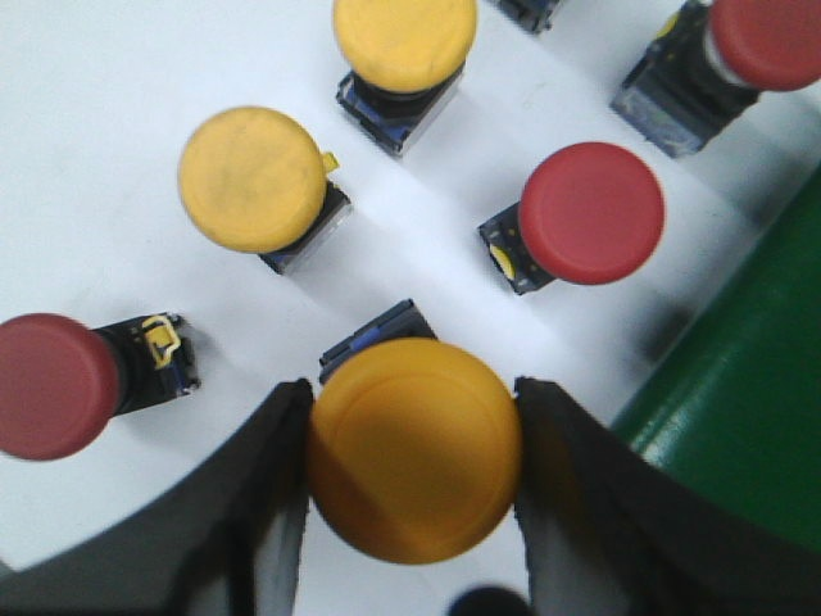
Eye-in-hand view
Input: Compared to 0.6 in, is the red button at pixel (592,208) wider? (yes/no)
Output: Yes
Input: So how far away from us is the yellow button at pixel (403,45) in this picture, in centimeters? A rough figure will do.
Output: 17 cm
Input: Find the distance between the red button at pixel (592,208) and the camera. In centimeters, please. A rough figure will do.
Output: 17 cm
